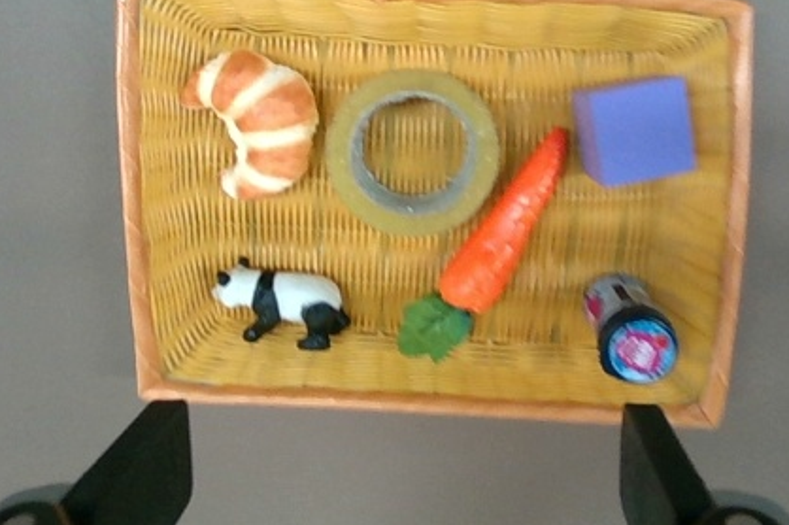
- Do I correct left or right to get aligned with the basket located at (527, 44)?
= right
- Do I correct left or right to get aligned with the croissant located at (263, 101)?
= left
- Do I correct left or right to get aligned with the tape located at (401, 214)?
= left
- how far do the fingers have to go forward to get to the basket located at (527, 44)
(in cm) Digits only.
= 35.3
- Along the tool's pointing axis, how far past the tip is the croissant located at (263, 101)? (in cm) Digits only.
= 31.1
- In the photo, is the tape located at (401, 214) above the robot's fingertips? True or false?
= True
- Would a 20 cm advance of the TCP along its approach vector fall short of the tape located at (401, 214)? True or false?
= True
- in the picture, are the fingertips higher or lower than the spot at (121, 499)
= Higher
